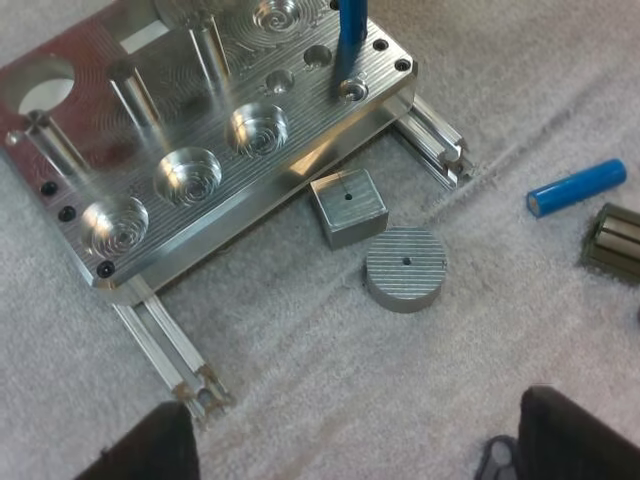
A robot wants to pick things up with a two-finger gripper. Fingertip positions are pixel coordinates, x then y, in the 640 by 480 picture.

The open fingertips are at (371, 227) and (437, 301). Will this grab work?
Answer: No

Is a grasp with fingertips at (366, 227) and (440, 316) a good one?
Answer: No

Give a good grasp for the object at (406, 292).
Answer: [[349, 265], [459, 284]]

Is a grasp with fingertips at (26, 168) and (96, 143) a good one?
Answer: Yes

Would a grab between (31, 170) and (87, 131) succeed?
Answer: Yes

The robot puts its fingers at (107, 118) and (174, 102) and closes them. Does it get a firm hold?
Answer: Yes

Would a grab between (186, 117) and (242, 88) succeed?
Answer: No

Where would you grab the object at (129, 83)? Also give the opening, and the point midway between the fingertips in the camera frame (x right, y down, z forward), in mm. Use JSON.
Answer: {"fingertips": [[108, 117], [167, 89]], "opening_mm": 39, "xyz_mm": [-120, -91, 379]}

